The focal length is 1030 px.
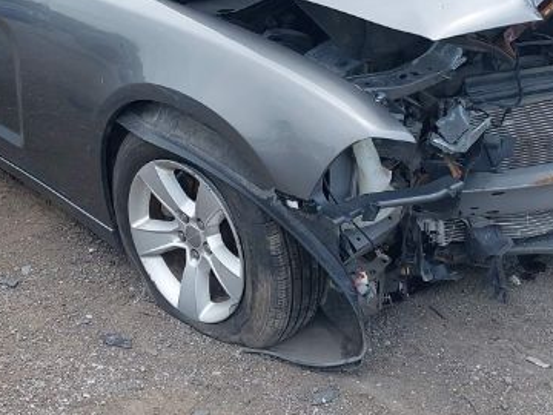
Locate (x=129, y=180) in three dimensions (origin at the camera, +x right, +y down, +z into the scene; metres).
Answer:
(-0.49, -0.09, 3.43)

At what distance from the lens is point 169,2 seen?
3.30 metres

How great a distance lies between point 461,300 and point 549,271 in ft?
1.36

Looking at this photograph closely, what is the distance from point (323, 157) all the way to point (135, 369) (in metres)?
1.00

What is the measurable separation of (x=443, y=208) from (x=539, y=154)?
403mm

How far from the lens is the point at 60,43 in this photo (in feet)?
11.5

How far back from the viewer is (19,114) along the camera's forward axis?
3.82 meters

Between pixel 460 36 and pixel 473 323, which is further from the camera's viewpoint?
pixel 473 323

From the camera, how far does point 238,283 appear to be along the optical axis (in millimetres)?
3234

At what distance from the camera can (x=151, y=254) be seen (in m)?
3.50

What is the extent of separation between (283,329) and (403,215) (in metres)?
0.52

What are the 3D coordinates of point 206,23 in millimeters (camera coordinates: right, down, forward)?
(-219, -576, 3178)

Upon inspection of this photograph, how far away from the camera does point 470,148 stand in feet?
10.1

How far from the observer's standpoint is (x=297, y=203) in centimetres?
288

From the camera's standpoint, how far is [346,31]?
3131 millimetres

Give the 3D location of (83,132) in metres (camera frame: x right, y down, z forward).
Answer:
(-0.67, -0.26, 3.52)

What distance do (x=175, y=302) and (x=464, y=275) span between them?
3.49 feet

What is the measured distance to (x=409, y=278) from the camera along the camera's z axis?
335 cm

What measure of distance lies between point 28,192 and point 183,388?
1.64 metres

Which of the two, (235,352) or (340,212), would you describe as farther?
(235,352)

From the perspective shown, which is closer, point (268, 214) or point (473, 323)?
point (268, 214)
